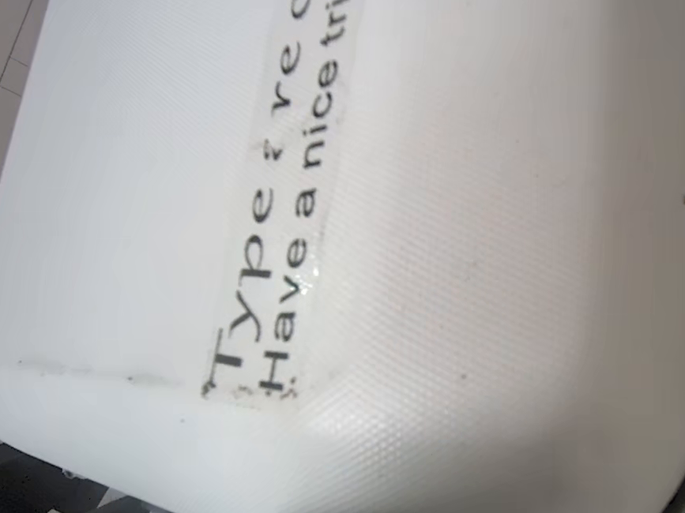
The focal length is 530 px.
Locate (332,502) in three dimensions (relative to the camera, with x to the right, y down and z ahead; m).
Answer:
(-0.001, 0.038, 0.086)

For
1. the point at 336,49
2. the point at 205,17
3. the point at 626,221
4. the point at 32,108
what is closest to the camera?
the point at 626,221

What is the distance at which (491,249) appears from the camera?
0.08 meters

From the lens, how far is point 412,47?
91mm

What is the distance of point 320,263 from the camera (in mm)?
94

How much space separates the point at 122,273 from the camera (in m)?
0.15

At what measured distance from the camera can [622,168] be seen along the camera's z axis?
76mm

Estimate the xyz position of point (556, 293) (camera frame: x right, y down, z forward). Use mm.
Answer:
(31, 5, 73)

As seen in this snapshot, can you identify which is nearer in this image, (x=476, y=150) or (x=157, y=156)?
(x=476, y=150)

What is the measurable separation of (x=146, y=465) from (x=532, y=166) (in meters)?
0.10

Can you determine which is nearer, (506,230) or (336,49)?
(506,230)

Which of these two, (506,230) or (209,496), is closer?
(506,230)

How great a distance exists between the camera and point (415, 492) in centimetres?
8.0

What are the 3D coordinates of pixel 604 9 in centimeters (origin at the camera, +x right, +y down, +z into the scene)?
(4.2, -3.7, 8.1)

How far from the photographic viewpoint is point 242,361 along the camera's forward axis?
0.336ft

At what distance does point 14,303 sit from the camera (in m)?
0.21

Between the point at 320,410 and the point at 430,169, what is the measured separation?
0.131ft

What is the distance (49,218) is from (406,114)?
15.6cm

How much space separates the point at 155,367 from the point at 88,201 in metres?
0.07

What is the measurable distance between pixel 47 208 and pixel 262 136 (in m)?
0.12

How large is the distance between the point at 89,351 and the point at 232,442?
7.0cm

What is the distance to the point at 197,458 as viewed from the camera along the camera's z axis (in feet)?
0.36

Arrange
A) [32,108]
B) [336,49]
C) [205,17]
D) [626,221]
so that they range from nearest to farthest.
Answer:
[626,221], [336,49], [205,17], [32,108]
